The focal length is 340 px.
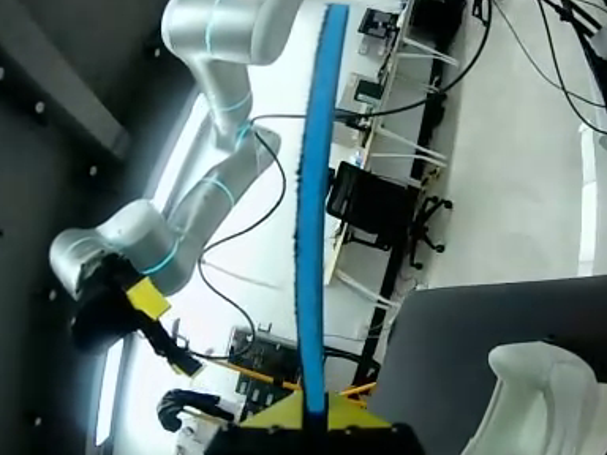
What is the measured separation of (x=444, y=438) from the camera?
353 mm

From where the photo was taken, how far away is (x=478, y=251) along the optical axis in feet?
6.167

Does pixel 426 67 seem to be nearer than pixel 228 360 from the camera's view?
No

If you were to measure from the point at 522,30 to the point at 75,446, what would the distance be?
20.650ft

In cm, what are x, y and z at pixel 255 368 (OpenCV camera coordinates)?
(-42.7, 121.6, 268.6)

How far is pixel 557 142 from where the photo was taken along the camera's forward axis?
131.3cm

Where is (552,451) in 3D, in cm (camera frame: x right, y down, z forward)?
(15.4, 12.9, 12.4)

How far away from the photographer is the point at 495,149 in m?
2.012

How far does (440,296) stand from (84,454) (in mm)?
4578

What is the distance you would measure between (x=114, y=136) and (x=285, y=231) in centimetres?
201.2

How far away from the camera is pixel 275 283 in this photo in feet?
10.717

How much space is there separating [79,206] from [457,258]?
11.879 ft

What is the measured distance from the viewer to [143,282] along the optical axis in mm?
274

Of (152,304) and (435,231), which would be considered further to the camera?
(435,231)

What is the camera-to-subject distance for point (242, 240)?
3.362 metres

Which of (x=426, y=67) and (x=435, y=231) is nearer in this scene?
(x=435, y=231)

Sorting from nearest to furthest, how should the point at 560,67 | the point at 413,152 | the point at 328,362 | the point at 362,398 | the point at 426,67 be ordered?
the point at 560,67
the point at 362,398
the point at 328,362
the point at 413,152
the point at 426,67

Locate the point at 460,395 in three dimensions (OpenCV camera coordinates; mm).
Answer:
(213, 219, 368)

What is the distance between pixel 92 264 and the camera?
0.375 meters

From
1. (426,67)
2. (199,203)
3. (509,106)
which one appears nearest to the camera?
(199,203)

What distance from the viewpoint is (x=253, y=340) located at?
2.778m

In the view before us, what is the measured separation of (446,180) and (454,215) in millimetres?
525

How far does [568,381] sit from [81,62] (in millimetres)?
3620
